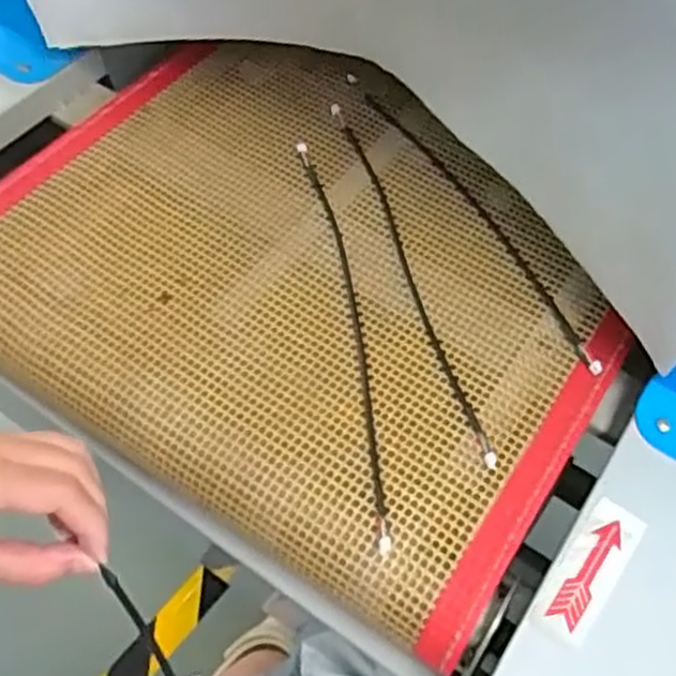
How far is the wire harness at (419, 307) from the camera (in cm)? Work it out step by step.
Endpoints: (338, 105), (492, 471)
Physical span: about 24.5 cm
Apparent span = sqrt((492 - 338)^2 + (471 - 105)^2) = 397 px
Focal length: about 800 px
Distance from the camera = focal length * physical span / apparent span = 800 * 24.5 / 397 = 49.4 cm
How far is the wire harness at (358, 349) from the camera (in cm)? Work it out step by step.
Endpoints: (306, 144), (389, 547)
Physical span: about 24.0 cm
Apparent span = sqrt((389 - 306)^2 + (547 - 144)^2) = 411 px
Distance from the camera = focal length * physical span / apparent span = 800 * 24.0 / 411 = 46.7 cm
